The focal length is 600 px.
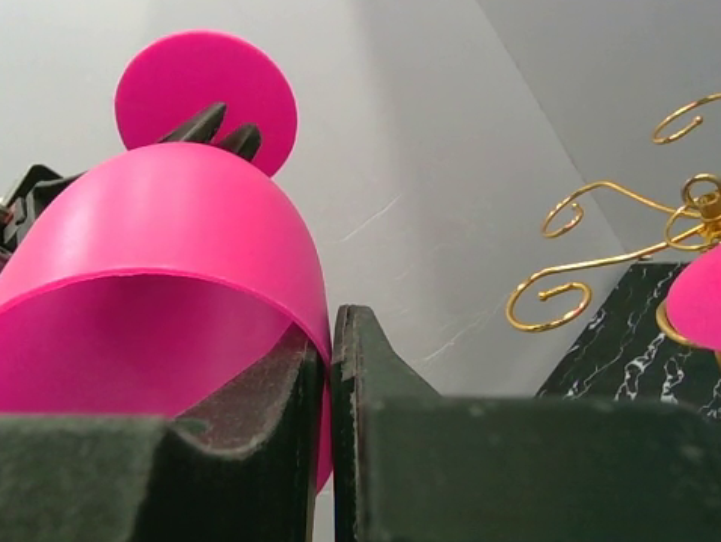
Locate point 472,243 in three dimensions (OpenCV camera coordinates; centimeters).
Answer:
(14.7, -3.6, 77.8)

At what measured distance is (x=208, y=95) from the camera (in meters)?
0.238

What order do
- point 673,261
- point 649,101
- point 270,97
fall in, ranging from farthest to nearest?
point 673,261 > point 649,101 > point 270,97

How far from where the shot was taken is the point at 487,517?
31mm

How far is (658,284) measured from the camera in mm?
809

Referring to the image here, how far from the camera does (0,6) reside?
53.4 cm

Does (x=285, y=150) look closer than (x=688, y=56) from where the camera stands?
Yes

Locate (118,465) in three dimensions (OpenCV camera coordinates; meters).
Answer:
(-0.014, 0.011, 0.034)

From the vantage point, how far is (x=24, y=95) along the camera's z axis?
0.545 metres

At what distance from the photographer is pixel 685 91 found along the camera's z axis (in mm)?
674

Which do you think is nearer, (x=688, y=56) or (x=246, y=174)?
(x=246, y=174)

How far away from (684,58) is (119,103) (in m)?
0.642

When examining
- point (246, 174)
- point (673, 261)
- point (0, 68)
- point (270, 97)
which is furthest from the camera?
point (673, 261)

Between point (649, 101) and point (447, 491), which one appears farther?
point (649, 101)

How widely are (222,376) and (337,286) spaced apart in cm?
51.5

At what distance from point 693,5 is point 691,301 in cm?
51.5

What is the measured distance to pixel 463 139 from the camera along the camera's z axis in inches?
30.27

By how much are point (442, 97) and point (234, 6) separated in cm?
27.8

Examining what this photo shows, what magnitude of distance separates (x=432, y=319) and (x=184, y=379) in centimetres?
59.5

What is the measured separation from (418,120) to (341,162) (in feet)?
0.404

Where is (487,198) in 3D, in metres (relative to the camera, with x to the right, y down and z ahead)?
(0.170, -0.097, 0.788)

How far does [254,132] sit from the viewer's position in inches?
8.68

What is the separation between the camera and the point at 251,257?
119 mm
